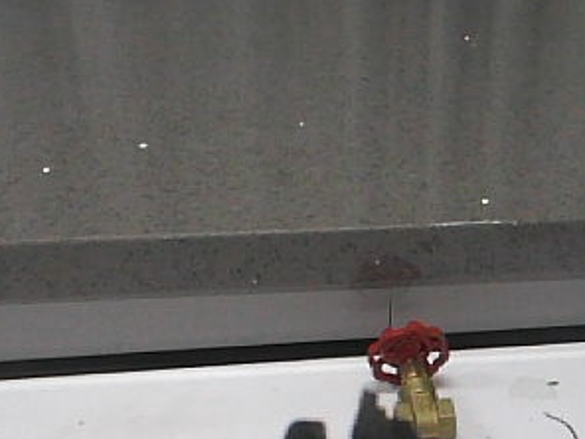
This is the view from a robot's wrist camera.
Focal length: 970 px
Q1. Estimate, in the real 3D scene, the distance from point x=28, y=230 to point x=12, y=196. A rough figure will do. Say it as you would aloud.
A1. Five centimetres

Q2. How far back from the lens is point x=325, y=398? A rough figure will do. Say it as you would aloud.
A2. Fifty-nine centimetres

Q3. Point x=50, y=404 and point x=155, y=396: distance? A rough figure will do. Say it as you would aloud.
A3. Six centimetres

Q4. Checking: how far is point x=28, y=230 from my camera right now? A rough figure will do. Say it as you would aloud.
A4. Sixty centimetres

Q5. Can you tell how far point x=429, y=287 is from the camera? A rough figure will do. Say it as you would aloud.
A5. Sixty-two centimetres

Q6. How far from the camera would you say point x=309, y=349 is? A rough figure will do. Say it as you would aloud.
A6. Sixty-four centimetres

